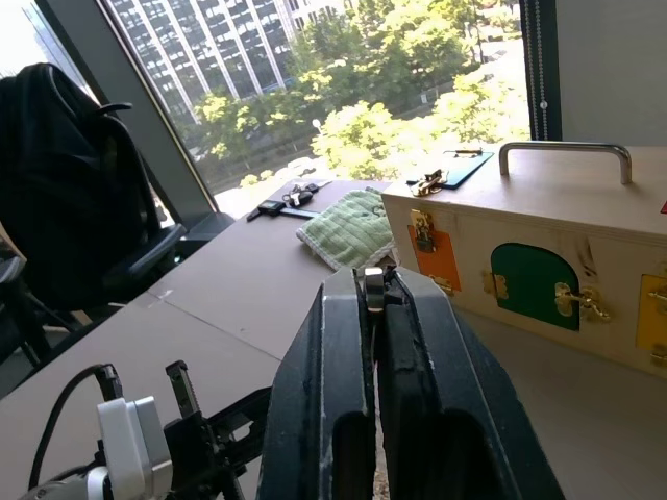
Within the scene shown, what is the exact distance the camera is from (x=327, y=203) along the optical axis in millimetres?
690

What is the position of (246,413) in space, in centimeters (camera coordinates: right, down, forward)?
(-5.3, 10.5, 26.8)

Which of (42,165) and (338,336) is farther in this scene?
(42,165)

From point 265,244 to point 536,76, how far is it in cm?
46.6

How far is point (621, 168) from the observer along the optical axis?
0.285m

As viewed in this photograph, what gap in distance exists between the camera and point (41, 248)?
0.892 m

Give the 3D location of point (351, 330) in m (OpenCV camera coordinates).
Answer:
(0.004, 0.013, 0.070)

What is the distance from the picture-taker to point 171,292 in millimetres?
657

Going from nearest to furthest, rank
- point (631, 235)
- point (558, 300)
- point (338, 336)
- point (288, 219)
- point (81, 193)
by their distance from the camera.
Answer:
point (338, 336) < point (631, 235) < point (558, 300) < point (288, 219) < point (81, 193)

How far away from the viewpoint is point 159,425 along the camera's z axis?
0.721ft

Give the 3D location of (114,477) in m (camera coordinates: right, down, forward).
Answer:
(-0.105, 0.110, 0.200)

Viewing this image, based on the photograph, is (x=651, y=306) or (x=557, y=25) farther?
(x=557, y=25)

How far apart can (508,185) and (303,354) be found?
0.313 meters

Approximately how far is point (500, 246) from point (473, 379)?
0.965 ft

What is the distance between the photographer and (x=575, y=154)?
1.089 feet

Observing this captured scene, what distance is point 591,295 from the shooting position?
0.300 metres

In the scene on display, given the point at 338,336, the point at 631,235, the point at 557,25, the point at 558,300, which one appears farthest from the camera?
the point at 557,25

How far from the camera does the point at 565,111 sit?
1.896 ft

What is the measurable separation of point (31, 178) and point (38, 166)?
0.029 metres

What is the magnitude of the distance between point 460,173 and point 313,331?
1.091ft

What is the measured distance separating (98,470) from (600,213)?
33.9cm

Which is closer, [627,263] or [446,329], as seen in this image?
[446,329]

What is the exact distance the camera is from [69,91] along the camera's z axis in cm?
90.6
